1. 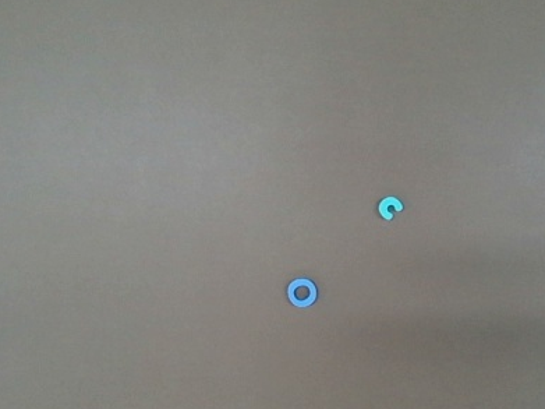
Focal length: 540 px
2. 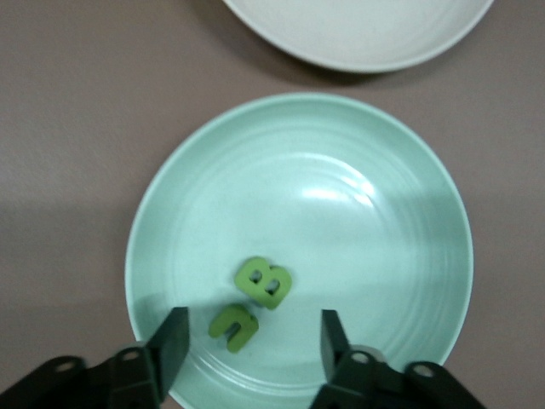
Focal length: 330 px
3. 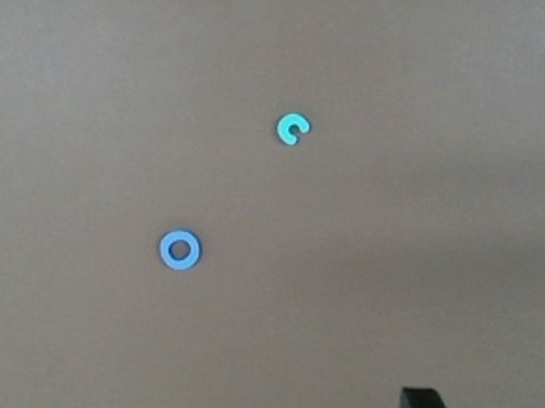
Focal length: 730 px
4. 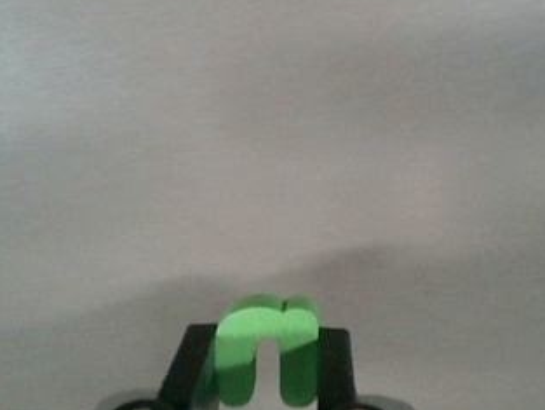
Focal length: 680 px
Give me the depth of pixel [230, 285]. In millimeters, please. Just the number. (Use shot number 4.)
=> 200
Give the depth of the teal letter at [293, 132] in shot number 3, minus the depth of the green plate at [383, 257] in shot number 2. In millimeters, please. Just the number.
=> 389
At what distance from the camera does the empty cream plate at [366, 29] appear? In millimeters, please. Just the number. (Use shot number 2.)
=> 199
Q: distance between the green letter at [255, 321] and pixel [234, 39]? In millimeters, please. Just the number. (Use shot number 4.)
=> 77
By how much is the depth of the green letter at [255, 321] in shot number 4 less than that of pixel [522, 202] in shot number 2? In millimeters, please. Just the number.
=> 66
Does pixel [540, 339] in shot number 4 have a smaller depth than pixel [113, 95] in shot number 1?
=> yep
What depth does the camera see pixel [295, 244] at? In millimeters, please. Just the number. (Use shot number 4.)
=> 197
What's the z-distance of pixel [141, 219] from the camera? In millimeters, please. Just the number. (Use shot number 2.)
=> 165
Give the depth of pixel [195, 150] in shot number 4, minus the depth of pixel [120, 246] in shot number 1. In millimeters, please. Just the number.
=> -434
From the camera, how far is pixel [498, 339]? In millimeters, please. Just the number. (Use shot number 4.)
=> 202
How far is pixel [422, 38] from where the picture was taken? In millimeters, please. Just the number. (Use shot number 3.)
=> 593
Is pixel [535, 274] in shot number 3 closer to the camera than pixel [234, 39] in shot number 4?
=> nope
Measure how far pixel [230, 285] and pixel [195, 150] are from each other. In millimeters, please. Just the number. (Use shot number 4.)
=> 40
